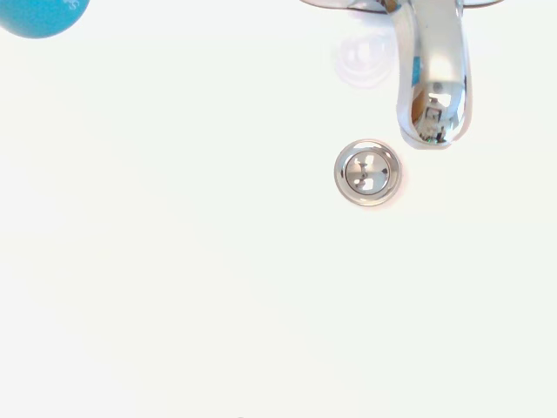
**Question:** Depth of pixel (390, 59) from the viewer?
A: 8.9 inches
B: 4.3 inches
C: 18.5 inches
D: 38.4 inches
**Answer:** C

**Question:** what depth is pixel (433, 155) at
A: 168.4 inches
B: 79.8 inches
C: 17.9 inches
D: 37.8 inches
**Answer:** C

